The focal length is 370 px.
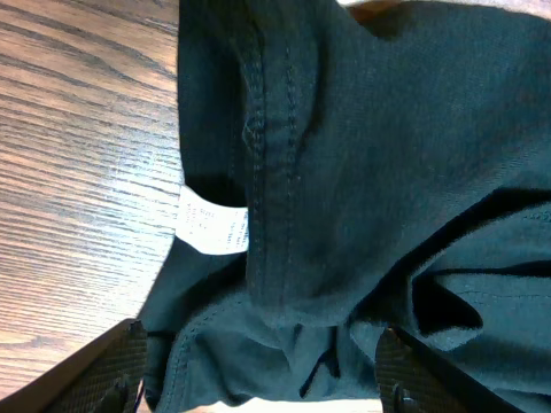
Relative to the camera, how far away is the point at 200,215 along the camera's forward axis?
0.450 ft

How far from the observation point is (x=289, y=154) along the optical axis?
10.6cm

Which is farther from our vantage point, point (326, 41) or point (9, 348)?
point (9, 348)

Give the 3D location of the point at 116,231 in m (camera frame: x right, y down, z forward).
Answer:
(-0.065, 0.010, 0.150)

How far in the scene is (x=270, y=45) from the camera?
0.312ft

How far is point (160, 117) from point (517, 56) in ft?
0.362

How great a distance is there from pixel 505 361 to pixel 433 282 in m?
0.055

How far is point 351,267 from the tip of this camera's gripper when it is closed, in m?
0.041

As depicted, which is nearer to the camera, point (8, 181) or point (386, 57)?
point (386, 57)

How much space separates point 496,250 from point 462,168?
50mm

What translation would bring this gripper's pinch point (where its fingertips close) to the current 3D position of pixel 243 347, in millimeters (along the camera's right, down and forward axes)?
(-11, 31, 76)

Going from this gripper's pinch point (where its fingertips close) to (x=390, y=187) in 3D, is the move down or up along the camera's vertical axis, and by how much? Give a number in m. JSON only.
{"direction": "up", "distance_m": 0.040}

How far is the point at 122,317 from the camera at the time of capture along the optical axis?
18.1 centimetres

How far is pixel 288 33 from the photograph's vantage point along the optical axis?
9.6cm

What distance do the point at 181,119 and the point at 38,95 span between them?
46 millimetres

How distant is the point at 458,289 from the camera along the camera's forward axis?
150 mm

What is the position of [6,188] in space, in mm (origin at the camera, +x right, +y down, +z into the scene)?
(-101, -7, 136)

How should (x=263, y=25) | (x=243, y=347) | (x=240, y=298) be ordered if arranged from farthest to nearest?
(x=243, y=347) → (x=240, y=298) → (x=263, y=25)

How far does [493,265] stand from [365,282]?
61 millimetres

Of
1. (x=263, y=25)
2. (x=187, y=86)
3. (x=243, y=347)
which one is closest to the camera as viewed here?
(x=263, y=25)

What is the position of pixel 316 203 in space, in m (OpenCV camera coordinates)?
(0.012, -0.001, 0.114)

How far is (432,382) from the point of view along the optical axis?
0.220ft

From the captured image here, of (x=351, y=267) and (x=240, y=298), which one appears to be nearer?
(x=351, y=267)

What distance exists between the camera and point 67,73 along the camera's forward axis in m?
0.114

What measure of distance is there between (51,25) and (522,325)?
20.8cm

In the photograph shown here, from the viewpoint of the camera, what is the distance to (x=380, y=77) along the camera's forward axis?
0.105 meters

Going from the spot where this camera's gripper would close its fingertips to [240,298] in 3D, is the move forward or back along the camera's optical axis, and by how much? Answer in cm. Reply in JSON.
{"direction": "forward", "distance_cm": 5.5}
